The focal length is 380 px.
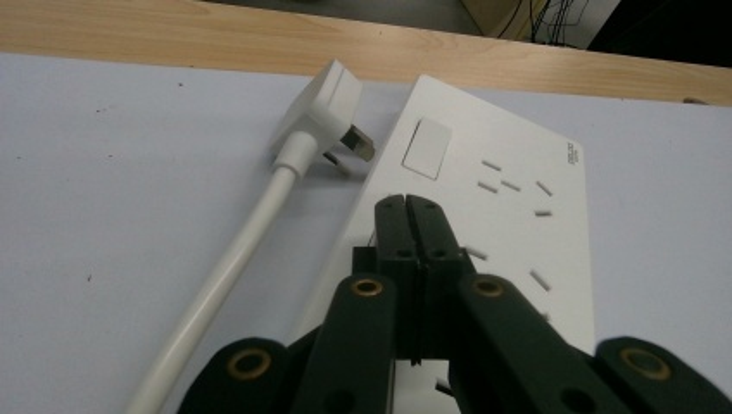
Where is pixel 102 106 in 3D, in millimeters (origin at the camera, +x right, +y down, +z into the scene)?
(-105, -40, 148)

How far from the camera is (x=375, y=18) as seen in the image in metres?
1.553

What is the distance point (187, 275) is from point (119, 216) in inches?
1.25

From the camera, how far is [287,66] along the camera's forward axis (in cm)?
22.8

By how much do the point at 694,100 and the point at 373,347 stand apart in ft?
1.485

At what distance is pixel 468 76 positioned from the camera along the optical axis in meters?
0.277

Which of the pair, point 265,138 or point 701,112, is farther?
point 701,112

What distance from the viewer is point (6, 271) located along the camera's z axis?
0.351 ft

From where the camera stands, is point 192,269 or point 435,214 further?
point 192,269

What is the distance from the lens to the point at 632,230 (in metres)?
0.189

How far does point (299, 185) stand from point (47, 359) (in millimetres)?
92

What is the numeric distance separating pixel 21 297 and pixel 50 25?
0.167 m

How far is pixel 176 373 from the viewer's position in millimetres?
86

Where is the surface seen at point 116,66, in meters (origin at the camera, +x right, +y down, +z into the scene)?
(-0.109, -0.062, 0.162)

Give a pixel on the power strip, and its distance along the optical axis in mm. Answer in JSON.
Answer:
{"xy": [508, 214], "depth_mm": 137}

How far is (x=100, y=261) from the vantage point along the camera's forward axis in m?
0.115

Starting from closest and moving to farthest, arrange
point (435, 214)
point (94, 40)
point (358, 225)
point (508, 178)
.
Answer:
1. point (435, 214)
2. point (358, 225)
3. point (508, 178)
4. point (94, 40)

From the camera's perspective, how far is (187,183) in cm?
13.9

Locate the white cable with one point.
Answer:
(225, 276)
